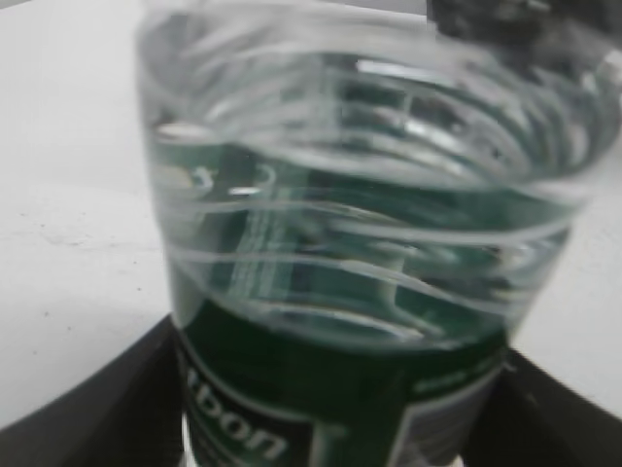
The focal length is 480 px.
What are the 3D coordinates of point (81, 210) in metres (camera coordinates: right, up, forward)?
(-0.099, 0.003, 0.208)

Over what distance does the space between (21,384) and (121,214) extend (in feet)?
0.272

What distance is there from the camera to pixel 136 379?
3.39 inches

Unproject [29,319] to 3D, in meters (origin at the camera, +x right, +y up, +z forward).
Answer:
(-0.093, -0.034, 0.160)

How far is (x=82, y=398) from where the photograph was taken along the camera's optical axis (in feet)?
0.264

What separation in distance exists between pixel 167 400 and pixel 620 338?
151mm

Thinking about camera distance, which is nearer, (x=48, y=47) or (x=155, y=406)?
(x=155, y=406)

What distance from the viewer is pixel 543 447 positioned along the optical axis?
0.068 metres

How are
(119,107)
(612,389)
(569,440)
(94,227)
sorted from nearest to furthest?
(569,440) → (612,389) → (94,227) → (119,107)

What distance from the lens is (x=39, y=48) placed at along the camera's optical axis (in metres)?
0.361

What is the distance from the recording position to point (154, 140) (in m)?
0.255

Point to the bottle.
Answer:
(350, 244)

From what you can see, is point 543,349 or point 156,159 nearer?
point 543,349

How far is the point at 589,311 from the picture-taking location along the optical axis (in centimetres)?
17.4

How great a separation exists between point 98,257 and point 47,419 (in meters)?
0.120

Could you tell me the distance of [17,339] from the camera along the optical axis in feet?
0.504

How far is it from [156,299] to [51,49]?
28.3 cm

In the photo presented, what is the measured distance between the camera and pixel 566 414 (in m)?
0.074
